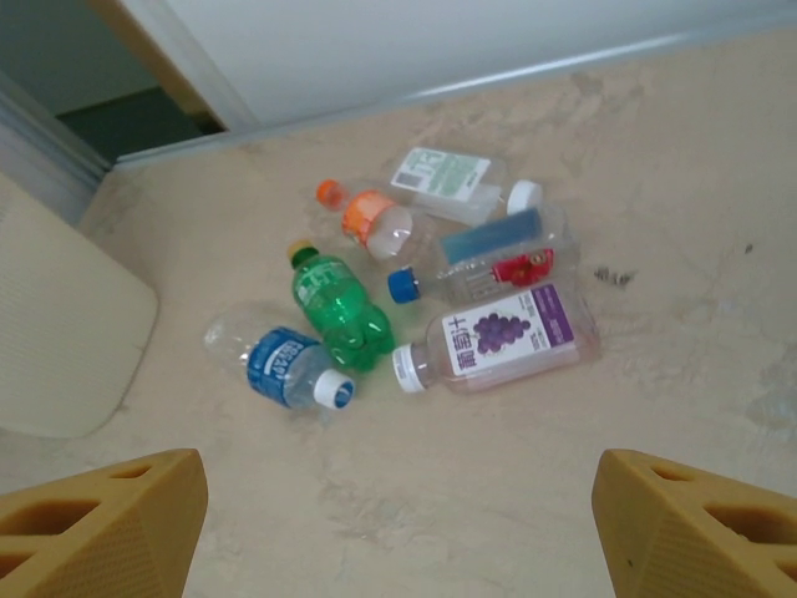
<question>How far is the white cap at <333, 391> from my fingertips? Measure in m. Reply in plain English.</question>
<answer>Close to 0.320 metres.</answer>
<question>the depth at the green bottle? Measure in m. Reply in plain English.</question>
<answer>The camera is 0.420 metres from the green bottle.</answer>
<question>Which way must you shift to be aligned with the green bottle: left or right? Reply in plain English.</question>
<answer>It's left for the green bottle.</answer>
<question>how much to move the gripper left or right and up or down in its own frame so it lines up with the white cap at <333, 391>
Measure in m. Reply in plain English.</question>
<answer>You'd move 0.056 metres left and 0.181 metres down.</answer>
